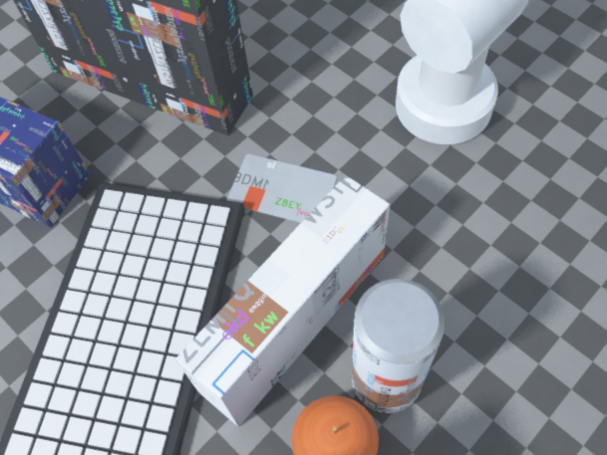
Operator: From this vantage point, how far off is the card @ (280, 187)?
Robot: approximately 60.2 cm
Operator: Of the two, the can @ (395, 343) and the box @ (287, 301), which one is farther back?
Robot: the box
Operator: How far into the scene is the spot at (367, 101), counting from the camera?
Robot: approximately 64.3 cm
Operator: Roughly how far is the spot at (493, 28) from the can @ (395, 343) in the actual scene?
Robot: approximately 25.8 cm
